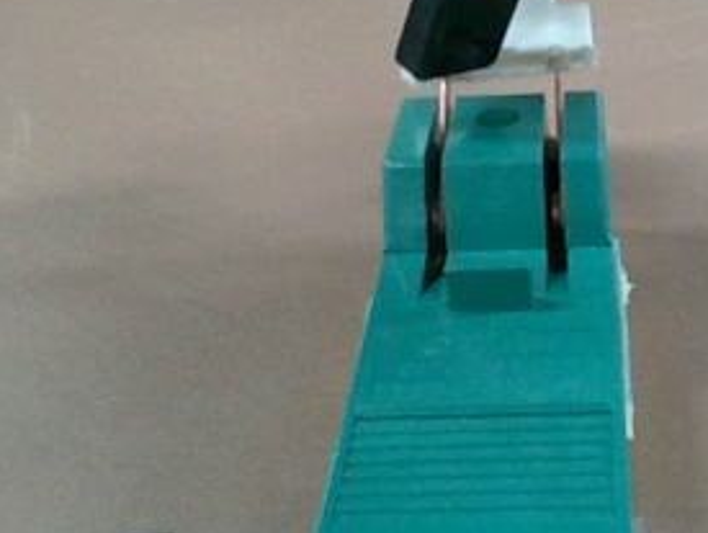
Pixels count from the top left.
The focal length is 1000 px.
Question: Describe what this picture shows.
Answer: A teal device with two metal blades in its slots sits on a plain brownish surface, with a black part and a white piece at the top.

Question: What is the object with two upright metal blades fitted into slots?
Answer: It looks like a knife switch, a kind of electrical load switch.

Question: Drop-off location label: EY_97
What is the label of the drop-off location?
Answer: The drop-off location label is EY_97.

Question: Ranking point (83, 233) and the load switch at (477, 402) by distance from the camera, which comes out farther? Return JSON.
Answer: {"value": "point (83, 233)"}

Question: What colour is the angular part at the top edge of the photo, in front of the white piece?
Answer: Black

